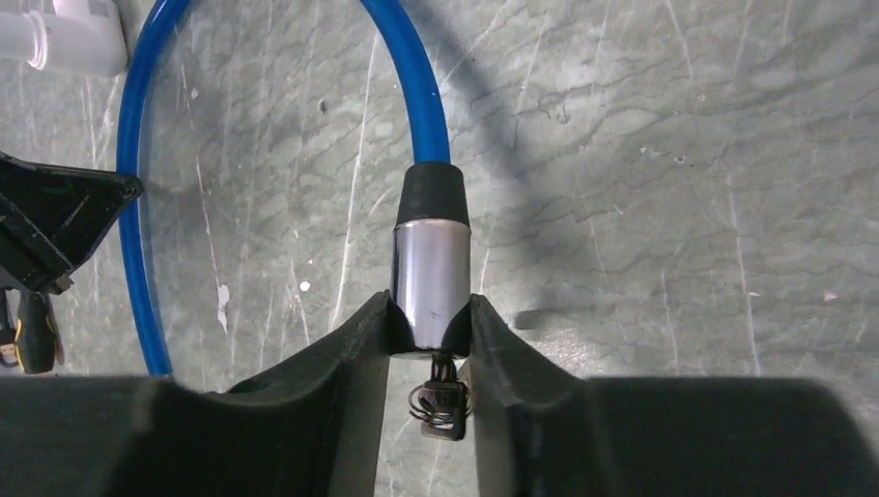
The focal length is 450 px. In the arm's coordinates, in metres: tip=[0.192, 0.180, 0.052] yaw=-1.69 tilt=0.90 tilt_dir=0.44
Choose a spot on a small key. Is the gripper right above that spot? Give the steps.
Small key: pixel (444, 399)
Where the gripper would land: (491, 279)
Offset right in the image ≈ 0.018 m (measured in the arm's xy plane; from this camera angle, the point appears left of the landing spot)
Offset up in the image ≈ -0.021 m
Image right, in the arm's axes = (cos(yaw), sin(yaw)) = (cos(-1.69), sin(-1.69)) = (-0.119, -0.993)
Image up, in the arm's axes = (-sin(yaw), cos(yaw)) = (0.993, -0.119)
Move = offset right * image right + offset up * image up = 0.018 * (-0.119, -0.993) + (-0.021) * (0.993, -0.119) = (-0.023, -0.015) m
Goal = tip + move = (0.192, 0.180) + (-0.023, -0.015) = (0.169, 0.165) m
Length of the move = sqrt((-0.023)^2 + (-0.015)^2) = 0.027 m
Lined up (within 0.02 m)? 0.027 >= 0.02, so no
